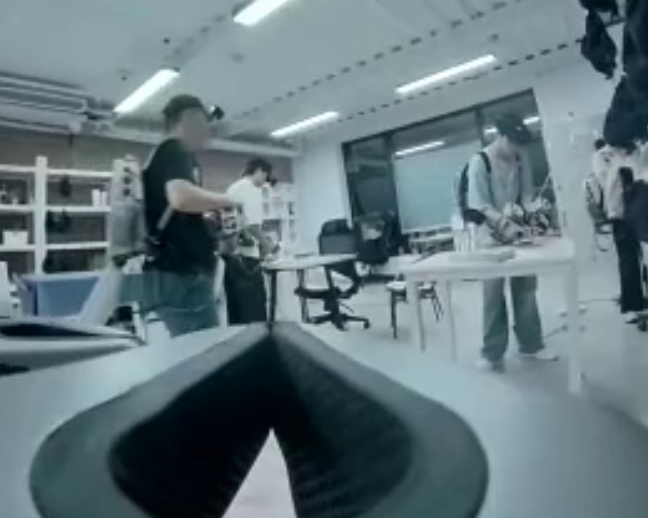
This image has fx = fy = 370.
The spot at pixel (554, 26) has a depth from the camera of 3.37 m.
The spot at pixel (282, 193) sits 4.90 m from the camera.
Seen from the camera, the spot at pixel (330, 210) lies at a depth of 4.95 m.
